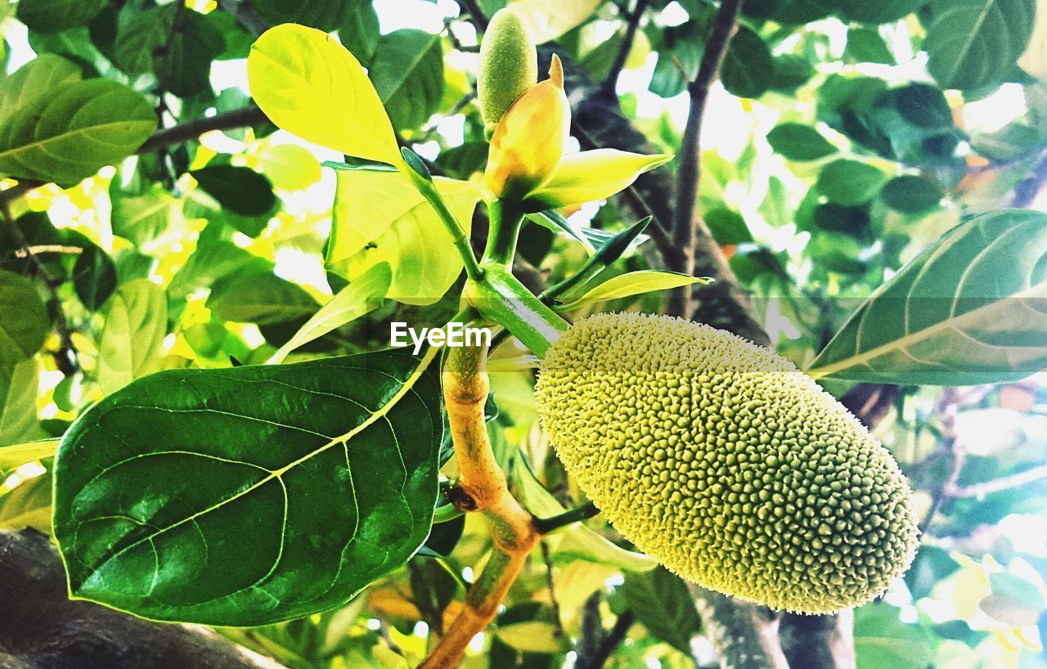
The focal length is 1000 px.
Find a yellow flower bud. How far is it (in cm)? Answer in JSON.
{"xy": [530, 139], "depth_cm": 28.2}
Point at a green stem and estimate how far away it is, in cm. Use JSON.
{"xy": [447, 222], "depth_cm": 29.3}
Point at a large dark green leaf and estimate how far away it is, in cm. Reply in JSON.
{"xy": [249, 488], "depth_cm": 26.0}
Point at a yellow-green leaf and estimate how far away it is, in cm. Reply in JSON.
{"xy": [634, 286], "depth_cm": 32.2}
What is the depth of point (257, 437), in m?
0.268
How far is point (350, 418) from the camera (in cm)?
28.4
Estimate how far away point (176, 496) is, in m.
0.251
